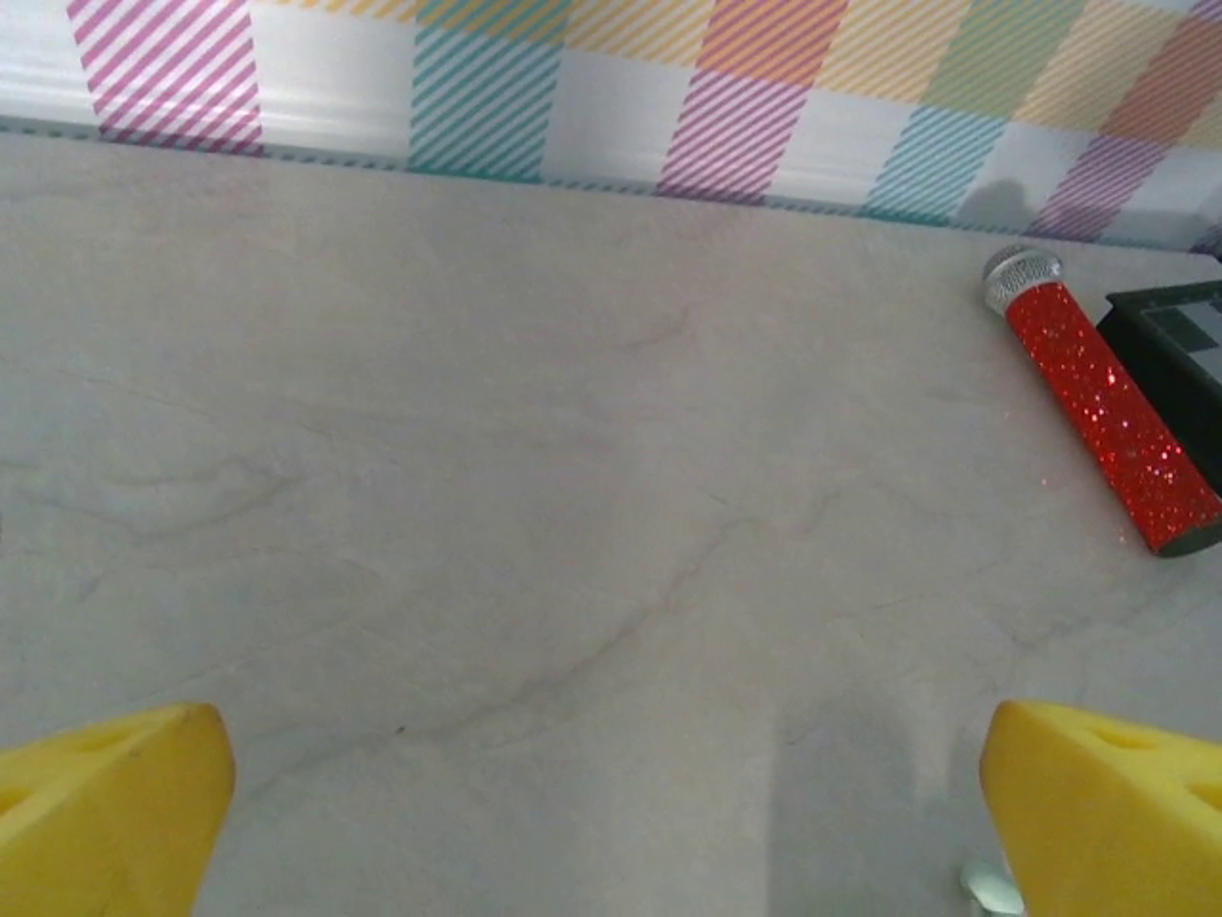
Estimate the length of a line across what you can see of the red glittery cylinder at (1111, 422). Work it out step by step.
True size: about 18.4 cm
Edges: (1019, 297), (1198, 540)
Apparent size = sqrt((1198 - 1019)^2 + (540 - 297)^2) = 302 px
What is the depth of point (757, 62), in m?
0.485
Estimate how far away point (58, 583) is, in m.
0.264
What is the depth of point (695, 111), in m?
0.503
